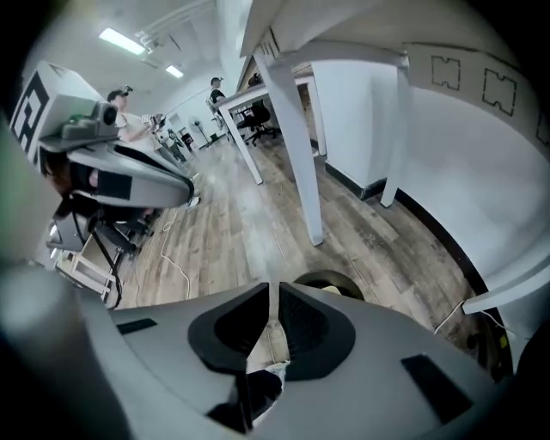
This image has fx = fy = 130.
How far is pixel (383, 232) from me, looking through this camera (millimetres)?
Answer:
564 mm.
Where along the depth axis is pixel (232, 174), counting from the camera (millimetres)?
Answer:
1620 mm.
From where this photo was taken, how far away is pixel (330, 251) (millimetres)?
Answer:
615 mm.
